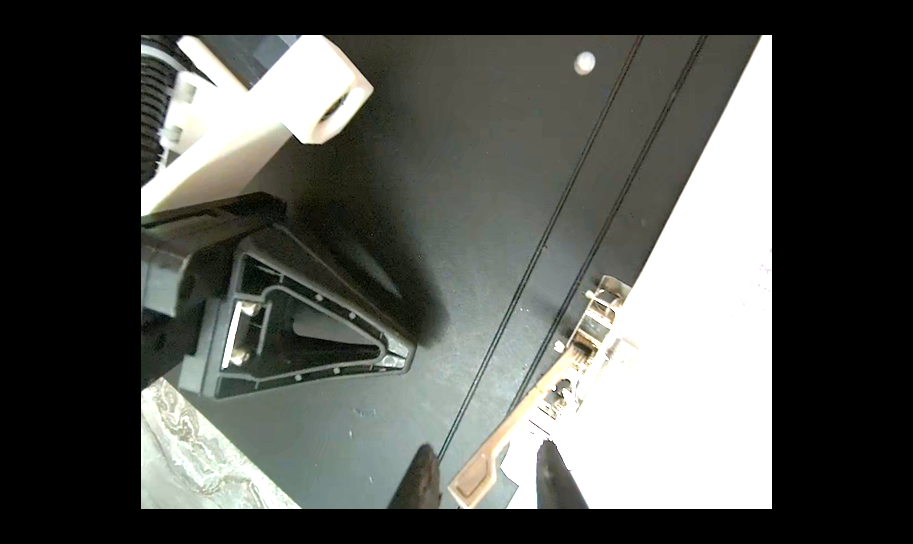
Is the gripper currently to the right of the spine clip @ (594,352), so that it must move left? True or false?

False

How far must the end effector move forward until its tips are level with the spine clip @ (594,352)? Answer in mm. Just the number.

59

